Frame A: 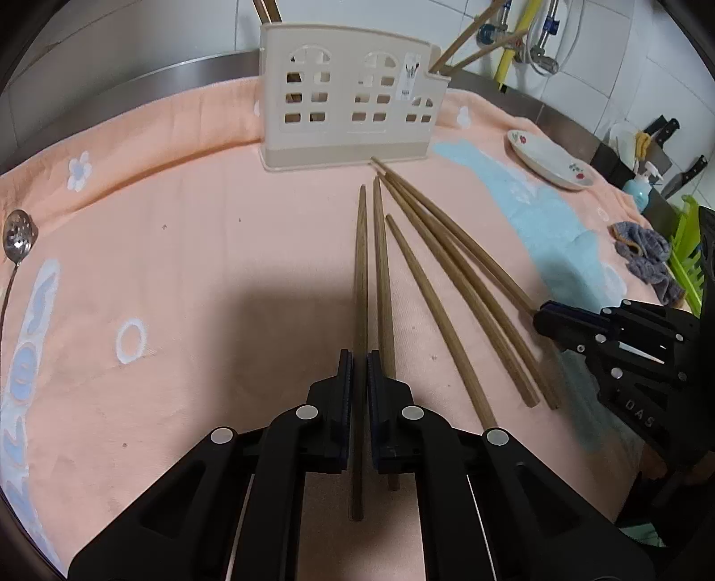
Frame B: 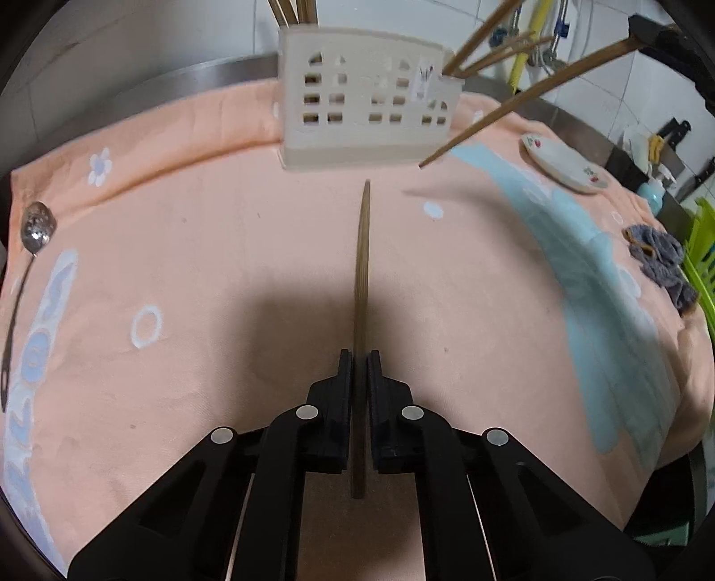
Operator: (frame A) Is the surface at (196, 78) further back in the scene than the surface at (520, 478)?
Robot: Yep.
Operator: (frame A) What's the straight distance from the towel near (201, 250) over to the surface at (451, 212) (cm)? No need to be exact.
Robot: 21 centimeters.
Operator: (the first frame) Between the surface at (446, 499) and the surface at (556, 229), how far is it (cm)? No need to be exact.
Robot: 32 centimeters.
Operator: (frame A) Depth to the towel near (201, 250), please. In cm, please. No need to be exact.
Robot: 16 centimeters.
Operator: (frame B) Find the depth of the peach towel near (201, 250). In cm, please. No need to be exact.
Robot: 17 centimeters.
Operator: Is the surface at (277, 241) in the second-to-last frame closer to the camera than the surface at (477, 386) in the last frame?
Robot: Nope.
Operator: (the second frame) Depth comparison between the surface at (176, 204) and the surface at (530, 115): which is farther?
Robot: The surface at (530, 115).
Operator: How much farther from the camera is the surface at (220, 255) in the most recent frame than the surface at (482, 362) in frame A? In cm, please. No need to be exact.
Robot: 2 centimeters.
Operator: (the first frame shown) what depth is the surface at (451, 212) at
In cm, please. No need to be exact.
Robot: 23 centimeters.
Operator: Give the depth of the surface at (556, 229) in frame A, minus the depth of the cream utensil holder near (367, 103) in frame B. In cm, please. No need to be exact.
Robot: 5 centimeters.
